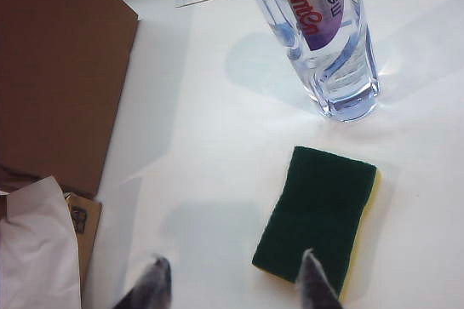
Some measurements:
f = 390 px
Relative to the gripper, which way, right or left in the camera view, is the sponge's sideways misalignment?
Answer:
right
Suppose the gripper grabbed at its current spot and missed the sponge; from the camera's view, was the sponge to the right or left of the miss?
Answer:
right
